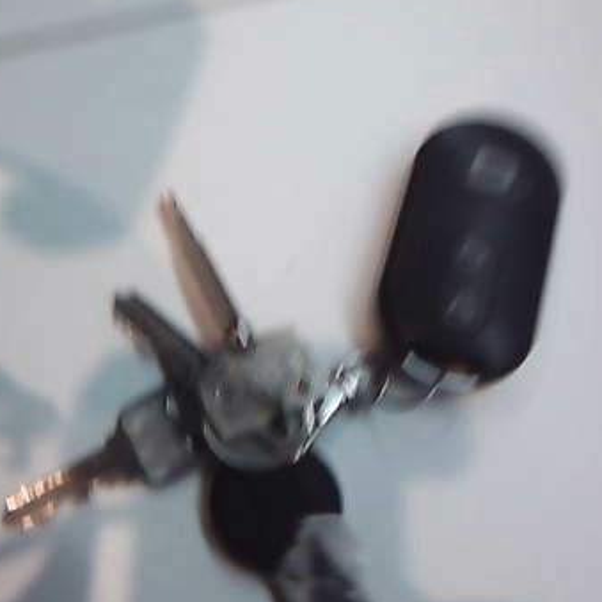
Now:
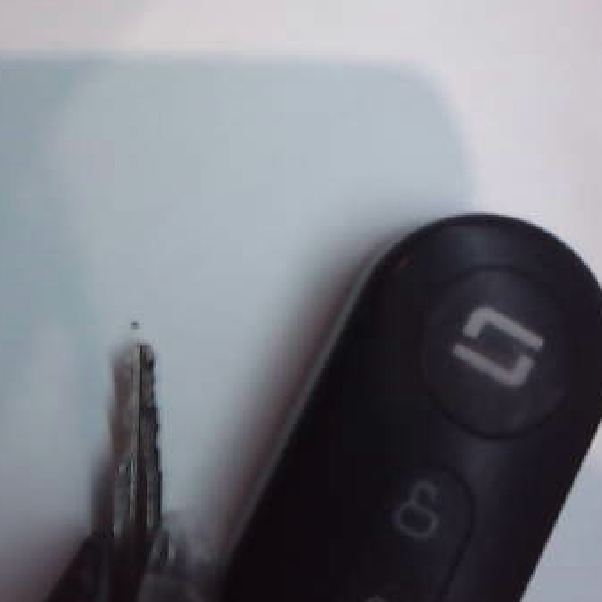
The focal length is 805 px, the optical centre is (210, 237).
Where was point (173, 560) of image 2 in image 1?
on the gripper
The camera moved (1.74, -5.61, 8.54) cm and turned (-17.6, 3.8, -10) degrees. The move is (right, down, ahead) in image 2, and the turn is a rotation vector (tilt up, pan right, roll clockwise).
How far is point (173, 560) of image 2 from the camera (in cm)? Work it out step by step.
Match in image 1: it moves with the camera, so can't triangulate
Depth ≈ 9.8 cm
